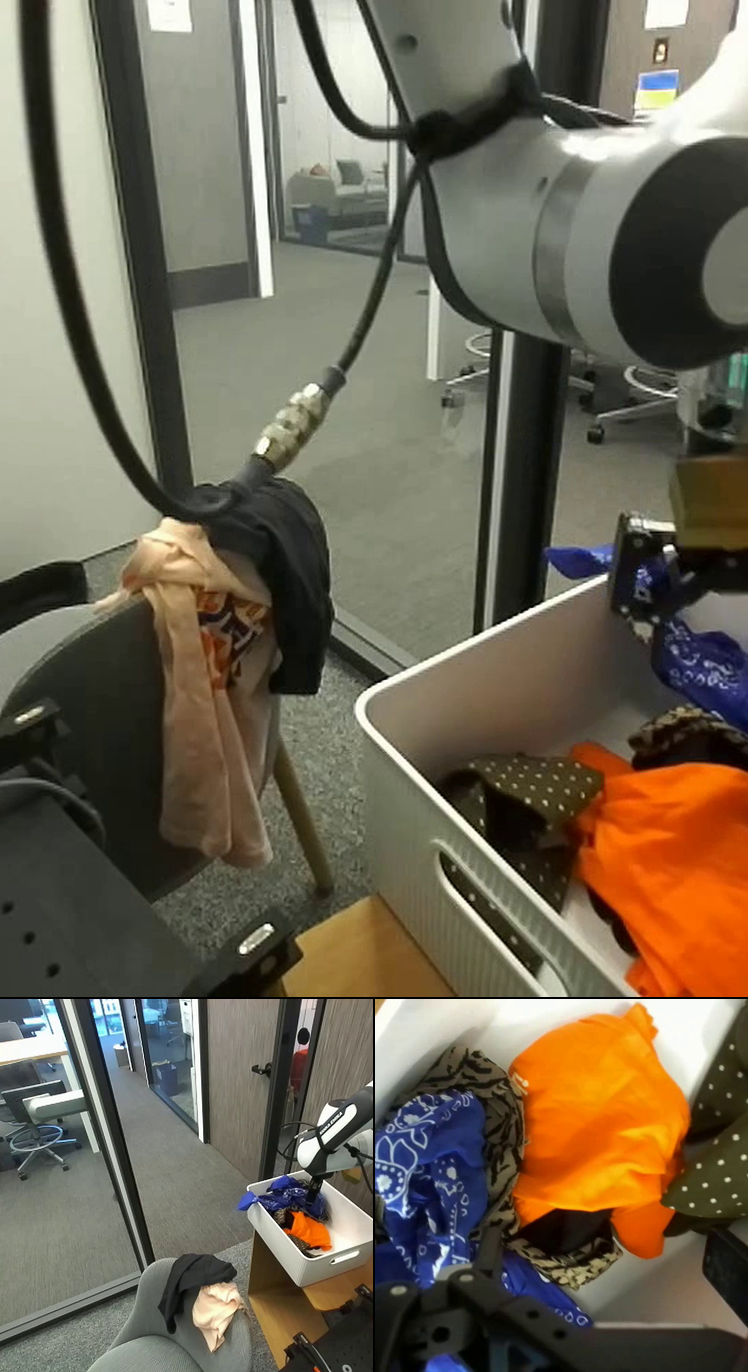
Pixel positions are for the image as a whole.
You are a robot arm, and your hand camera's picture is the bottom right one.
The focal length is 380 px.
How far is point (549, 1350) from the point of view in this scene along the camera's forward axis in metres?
0.079

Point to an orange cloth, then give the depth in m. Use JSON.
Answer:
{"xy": [599, 1113], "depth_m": 0.269}

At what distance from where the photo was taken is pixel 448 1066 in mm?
265

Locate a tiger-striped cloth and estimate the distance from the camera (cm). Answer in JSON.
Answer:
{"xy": [502, 1146], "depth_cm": 26.8}

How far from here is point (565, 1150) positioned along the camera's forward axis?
0.268m

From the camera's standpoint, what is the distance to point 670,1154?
28.7 cm

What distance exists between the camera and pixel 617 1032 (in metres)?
0.269

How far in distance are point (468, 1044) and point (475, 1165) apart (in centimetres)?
10.5

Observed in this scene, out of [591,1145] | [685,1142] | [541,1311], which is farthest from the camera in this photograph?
[685,1142]

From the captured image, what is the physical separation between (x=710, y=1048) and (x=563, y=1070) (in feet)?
0.371

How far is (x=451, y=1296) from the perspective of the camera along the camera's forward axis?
10.8cm

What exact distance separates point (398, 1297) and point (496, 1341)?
0.030 meters

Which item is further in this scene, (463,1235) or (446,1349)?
(463,1235)

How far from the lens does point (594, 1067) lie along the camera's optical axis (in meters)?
0.268

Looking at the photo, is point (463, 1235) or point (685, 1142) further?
point (685, 1142)

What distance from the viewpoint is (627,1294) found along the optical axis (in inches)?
14.63

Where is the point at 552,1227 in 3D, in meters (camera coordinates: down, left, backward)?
(0.033, 0.007, -0.293)

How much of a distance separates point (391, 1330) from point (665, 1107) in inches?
9.24

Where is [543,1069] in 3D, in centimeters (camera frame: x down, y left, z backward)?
(-8.3, 1.3, -27.3)
